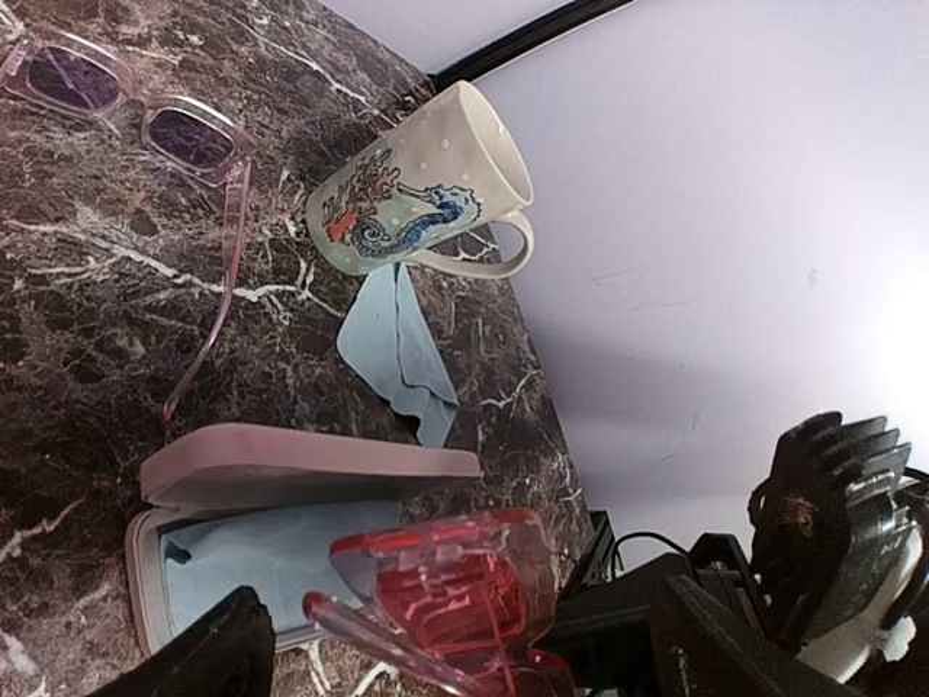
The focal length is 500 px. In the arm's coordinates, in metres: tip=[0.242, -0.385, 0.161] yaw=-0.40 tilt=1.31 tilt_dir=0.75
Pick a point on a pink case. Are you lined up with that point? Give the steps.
Pink case: pixel (224, 471)
Where the gripper would land, going straight down: (438, 617)
Offset right in the image ≈ -0.017 m
Offset up in the image ≈ 0.044 m
Image right, in the arm's axes = (cos(yaw), sin(yaw)) = (cos(-0.40), sin(-0.40)) = (0.921, -0.389)
Image up, in the arm's axes = (-sin(yaw), cos(yaw)) = (0.389, 0.921)
Move = offset right * image right + offset up * image up = -0.017 * (0.921, -0.389) + 0.044 * (0.389, 0.921) = (0.001, 0.047) m
Target = tip + move = (0.242, -0.385) + (0.001, 0.047) = (0.243, -0.338) m
Distance to move = sqrt(0.001^2 + 0.047^2) = 0.047 m
Lined up (within 0.02 m)? 0.047 >= 0.02, so no
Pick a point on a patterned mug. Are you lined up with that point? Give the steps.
Patterned mug: pixel (446, 173)
Where the gripper would land, going straight down: (438, 617)
Offset right in the image ≈ 0.039 m
Offset up in the image ≈ 0.237 m
Image right, in the arm's axes = (cos(yaw), sin(yaw)) = (cos(-0.40), sin(-0.40)) = (0.921, -0.389)
Image up, in the arm's axes = (-sin(yaw), cos(yaw)) = (0.389, 0.921)
Move = offset right * image right + offset up * image up = 0.039 * (0.921, -0.389) + 0.237 * (0.389, 0.921) = (0.128, 0.203) m
Target = tip + move = (0.242, -0.385) + (0.128, 0.203) = (0.370, -0.182) m
Distance to move = sqrt(0.128^2 + 0.203^2) = 0.240 m
Lined up (within 0.02 m)? 0.240 >= 0.02, so no
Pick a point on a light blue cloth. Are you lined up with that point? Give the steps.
Light blue cloth: pixel (385, 341)
Where the gripper would land, going straight down: (438, 617)
Offset right in the image ≈ 0.120 m, ignoring height (the point only appears left of the landing spot because of the viewpoint)
Offset up in the image ≈ 0.216 m
Image right, in the arm's axes = (cos(yaw), sin(yaw)) = (cos(-0.40), sin(-0.40)) = (0.921, -0.389)
Image up, in the arm's axes = (-sin(yaw), cos(yaw)) = (0.389, 0.921)
Move = offset right * image right + offset up * image up = 0.120 * (0.921, -0.389) + 0.216 * (0.389, 0.921) = (0.195, 0.152) m
Target = tip + move = (0.242, -0.385) + (0.195, 0.152) = (0.437, -0.233) m
Distance to move = sqrt(0.195^2 + 0.152^2) = 0.247 m
Lined up (within 0.02 m)? 0.247 >= 0.02, so no
